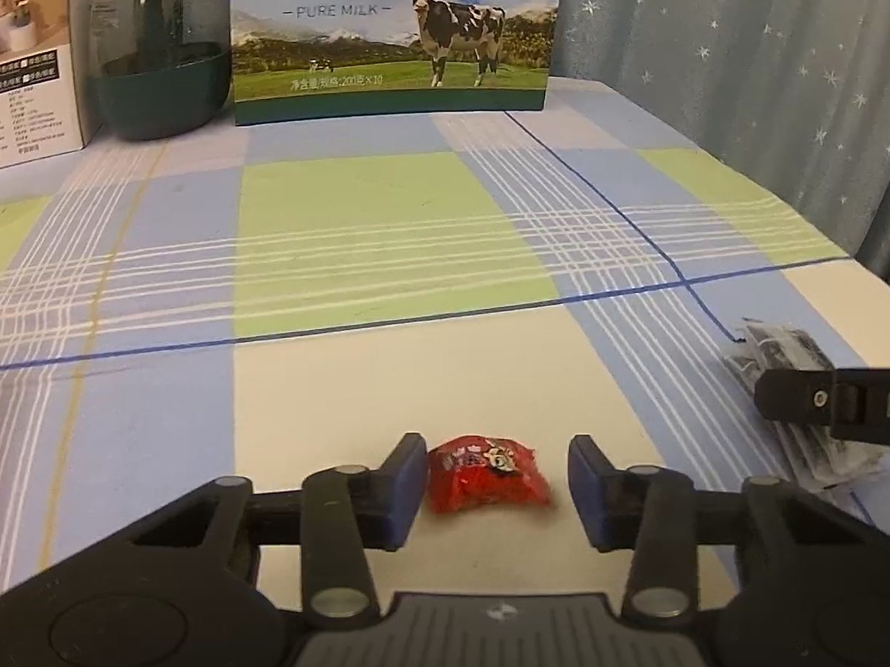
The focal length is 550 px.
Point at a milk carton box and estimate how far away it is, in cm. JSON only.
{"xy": [398, 2], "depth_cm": 38.1}
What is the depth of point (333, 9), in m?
0.367
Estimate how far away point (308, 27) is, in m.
0.368
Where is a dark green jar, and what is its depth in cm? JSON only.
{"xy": [158, 39], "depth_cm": 32.5}
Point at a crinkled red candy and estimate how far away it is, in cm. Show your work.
Location: (490, 472)
Edge pixels: (485, 437), (490, 506)
Span in the image = sqrt((490 - 485)^2 + (506 - 437)^2) = 69 px
Physical span: about 2.2 cm
Distance = focal length * physical span / span in the image = 550 * 2.2 / 69 = 17.5 cm
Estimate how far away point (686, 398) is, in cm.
21.5
